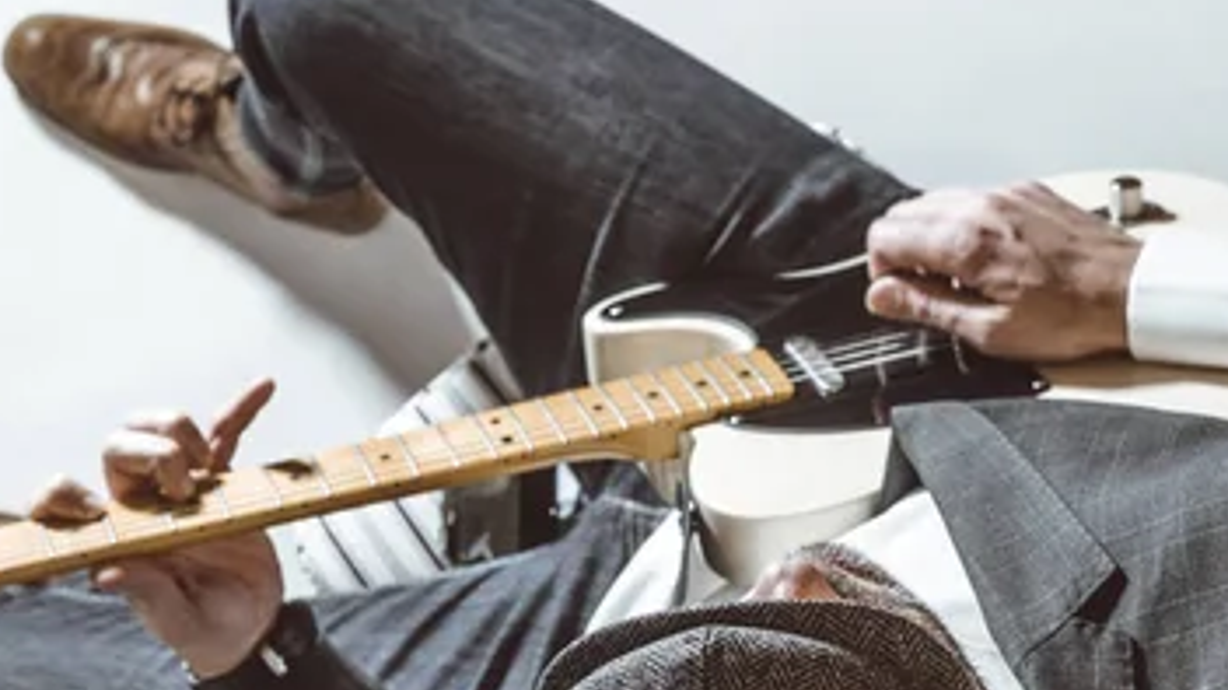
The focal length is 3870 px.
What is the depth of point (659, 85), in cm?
217.7
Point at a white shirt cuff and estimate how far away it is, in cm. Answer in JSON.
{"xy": [1198, 299], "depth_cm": 201.5}
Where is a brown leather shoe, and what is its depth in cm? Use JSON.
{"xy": [162, 110], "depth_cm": 257.6}
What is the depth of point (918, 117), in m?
2.518
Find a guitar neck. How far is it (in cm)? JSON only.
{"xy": [152, 530], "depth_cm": 194.7}
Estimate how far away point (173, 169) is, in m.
2.627
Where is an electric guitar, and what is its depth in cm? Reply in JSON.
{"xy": [641, 401], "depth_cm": 205.5}
